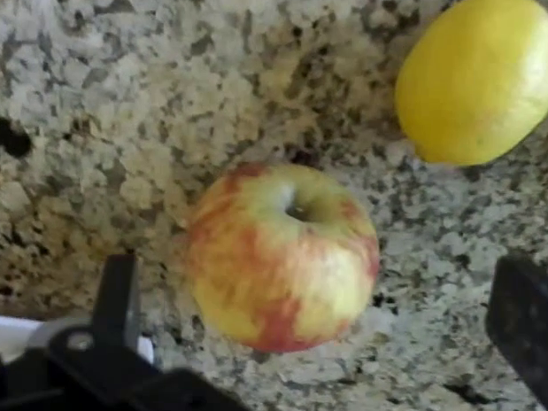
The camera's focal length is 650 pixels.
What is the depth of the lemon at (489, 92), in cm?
25.2
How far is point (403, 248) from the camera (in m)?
0.327
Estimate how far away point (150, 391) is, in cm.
9.4
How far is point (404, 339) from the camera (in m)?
0.348
